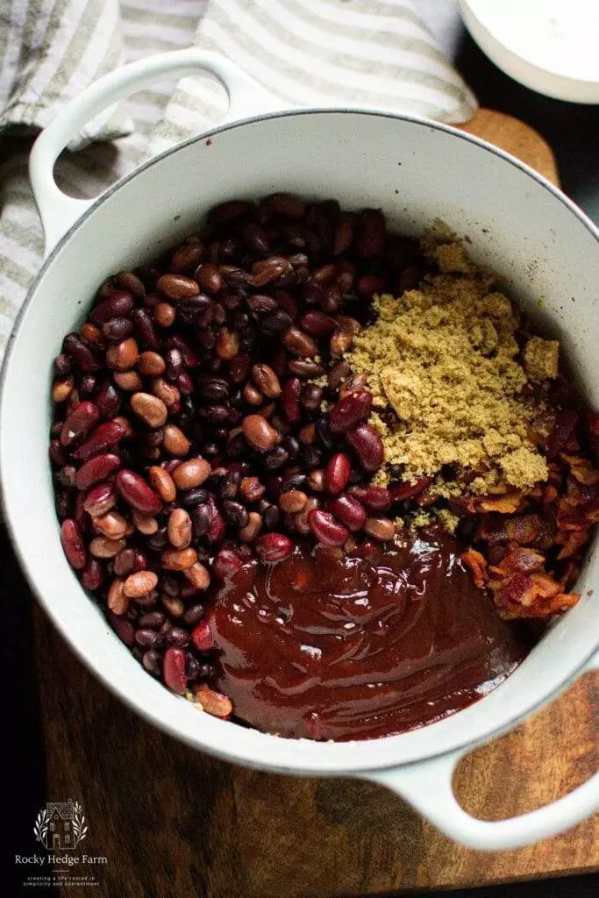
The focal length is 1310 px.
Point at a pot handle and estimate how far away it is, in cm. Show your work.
Position in the image: (113, 92)
Endpoints: (31, 181), (230, 60)
Size in pixels = sqrt((230 - 31)^2 + (181 - 60)^2) = 233 px
Physical size ≈ 8.7 cm
Distance = focal length * physical size / size in pixels = 1310 * 8.7 / 233 = 48.9 cm
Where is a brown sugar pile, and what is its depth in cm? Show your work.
Position in the image: (453, 378)
Endpoints: (436, 249), (488, 488)
Size in pixels = sqrt((488 - 436)^2 + (488 - 249)^2) = 245 px
Physical size ≈ 9.9 cm
Distance = focal length * physical size / size in pixels = 1310 * 9.9 / 245 = 52.9 cm
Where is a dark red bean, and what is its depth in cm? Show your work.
Position in the image: (101, 440)
Endpoints: (73, 457), (121, 425)
Size in pixels = sqrt((121 - 73)^2 + (457 - 425)^2) = 58 px
Physical size ≈ 2.2 cm
Distance = focal length * physical size / size in pixels = 1310 * 2.2 / 58 = 49.7 cm
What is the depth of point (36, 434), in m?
0.511
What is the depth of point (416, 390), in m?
0.523
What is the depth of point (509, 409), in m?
0.532
